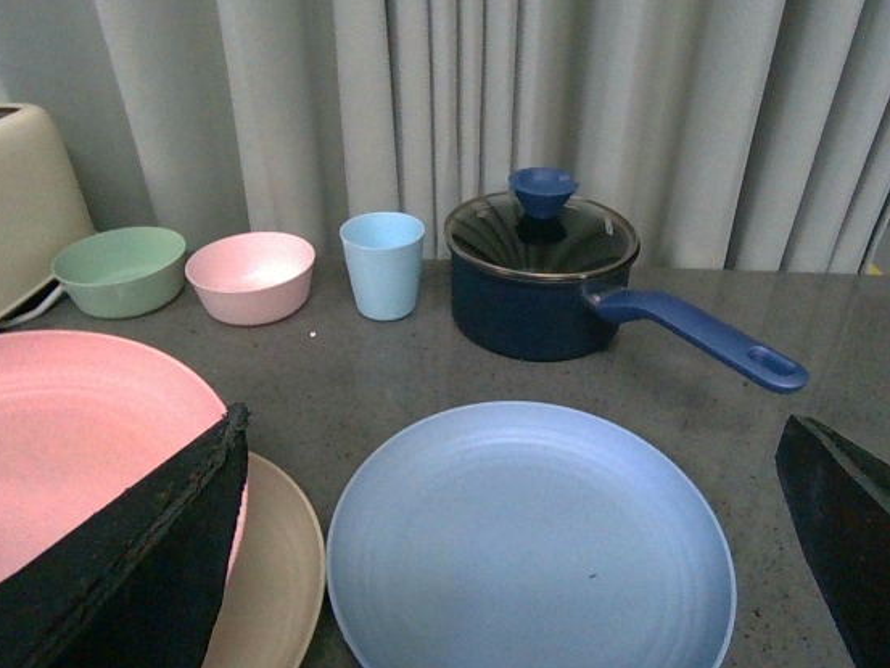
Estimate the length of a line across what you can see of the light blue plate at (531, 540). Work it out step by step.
True size ≈ 22.0 cm
Edges: (329, 535), (723, 535)
Apparent size = 723 - 329 = 394 px
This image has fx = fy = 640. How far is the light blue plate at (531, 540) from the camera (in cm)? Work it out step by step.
Distance from the camera = focal length · true size / apparent size = 640 · 22.0 / 394 = 35.7 cm
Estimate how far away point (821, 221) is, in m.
0.669
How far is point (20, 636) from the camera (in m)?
0.059
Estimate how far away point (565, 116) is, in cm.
64.9
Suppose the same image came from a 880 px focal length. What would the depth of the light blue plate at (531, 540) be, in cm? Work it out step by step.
Distance from the camera = focal length · true size / apparent size = 880 · 22.0 / 394 = 49.1 cm
